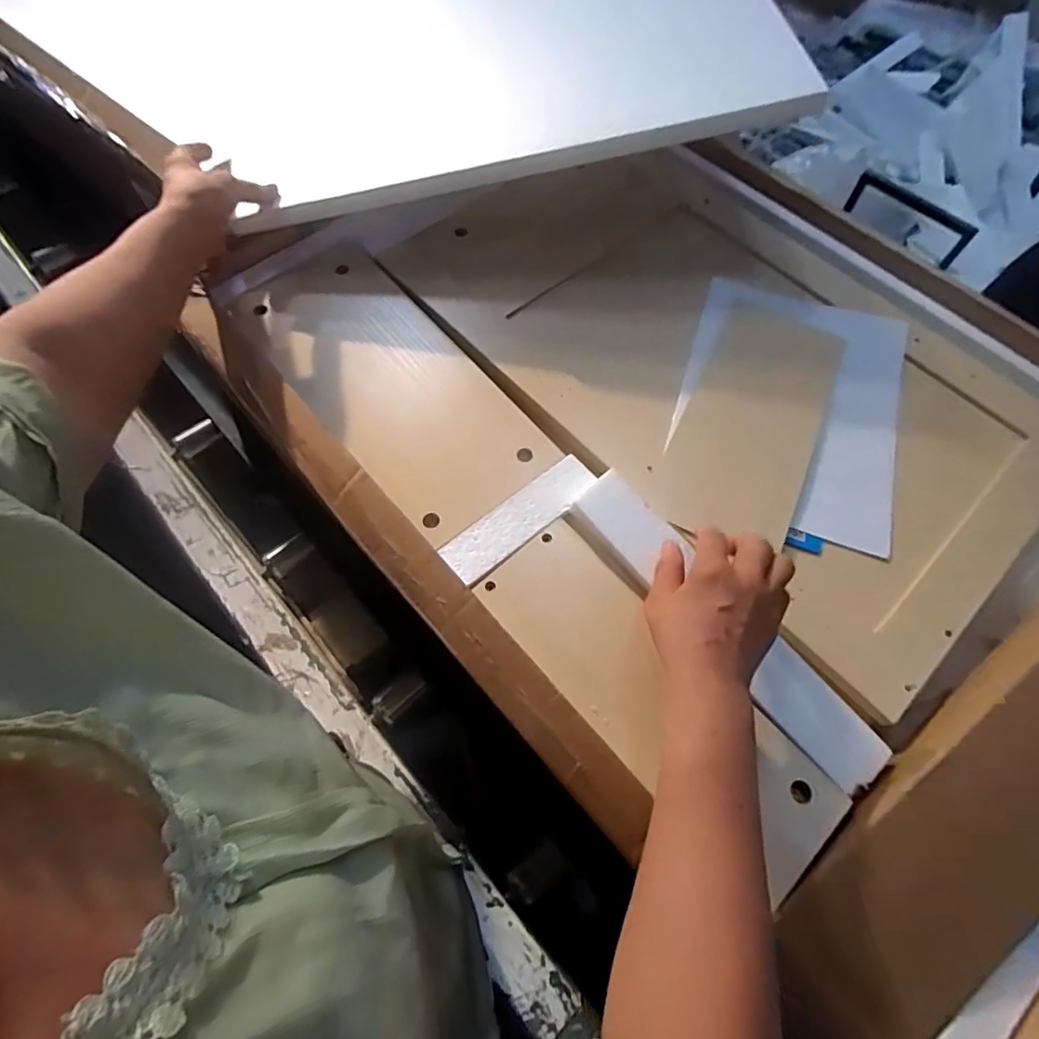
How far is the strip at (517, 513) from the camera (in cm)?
47.6
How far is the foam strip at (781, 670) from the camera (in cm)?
43.9
